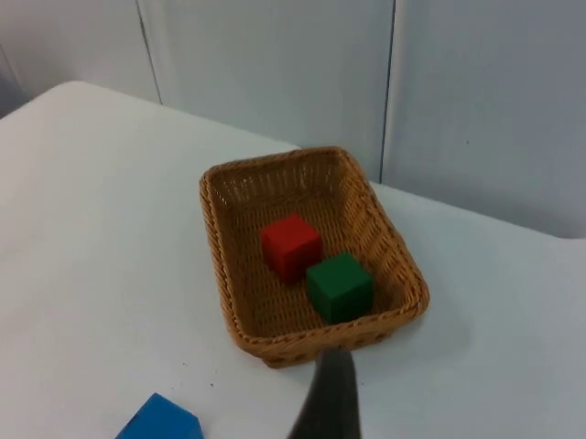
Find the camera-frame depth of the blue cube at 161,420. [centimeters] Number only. 46.6
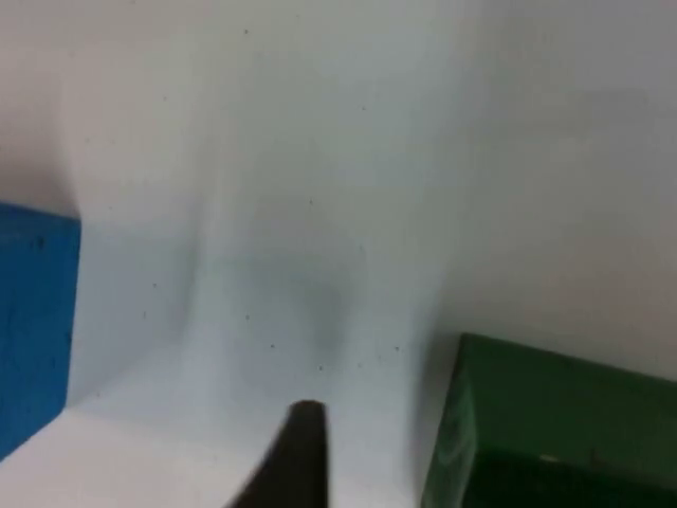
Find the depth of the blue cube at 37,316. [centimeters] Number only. 13.8
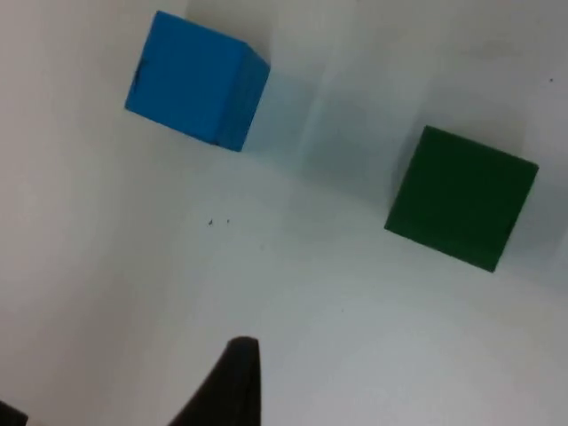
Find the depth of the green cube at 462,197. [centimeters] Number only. 23.3
